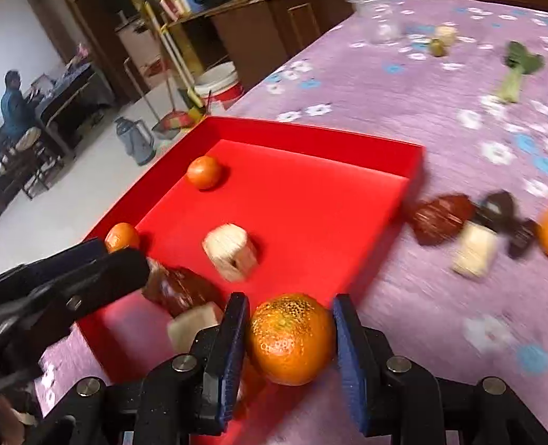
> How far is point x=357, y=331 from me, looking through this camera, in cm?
~9.5 centimetres.
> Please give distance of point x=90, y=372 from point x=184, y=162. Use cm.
~22.4 centimetres.
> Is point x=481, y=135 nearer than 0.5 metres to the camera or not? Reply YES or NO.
YES.
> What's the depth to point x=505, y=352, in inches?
~4.9 inches.
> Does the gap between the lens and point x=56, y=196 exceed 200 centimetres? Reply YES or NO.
YES.
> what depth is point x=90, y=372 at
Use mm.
~204 millimetres.
